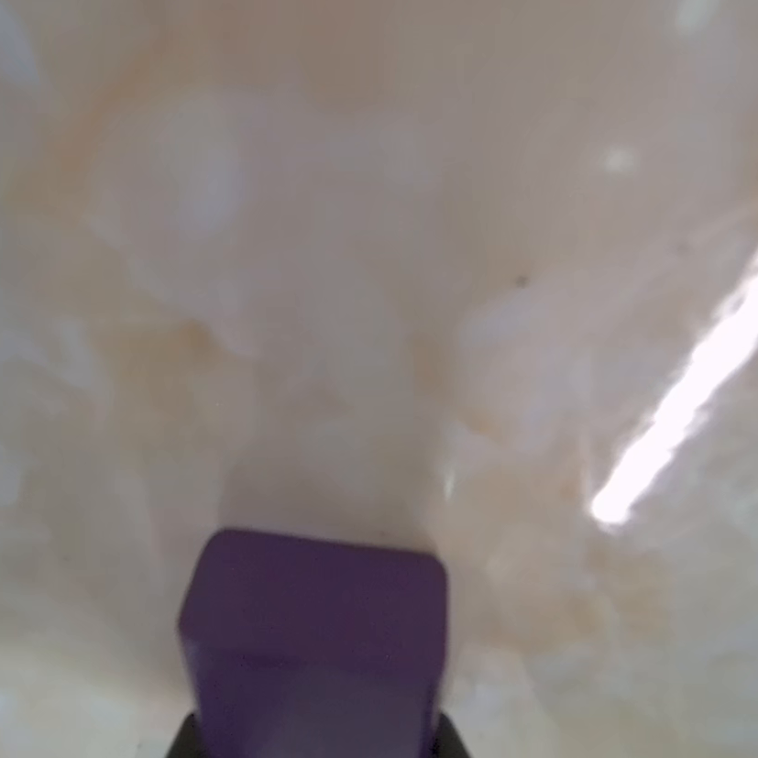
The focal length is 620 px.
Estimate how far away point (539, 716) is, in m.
0.091
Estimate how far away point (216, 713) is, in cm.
7.1
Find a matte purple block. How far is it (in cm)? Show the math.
Location: (309, 624)
Edge pixels: (194, 692), (432, 723)
Size in pixels = sqrt((432 - 194)^2 + (723 - 692)^2) = 240 px
Actual size ≈ 2.6 cm
Distance from the camera = focal length * actual size / size in pixels = 620 * 2.6 / 240 = 6.7 cm
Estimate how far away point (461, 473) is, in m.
0.067
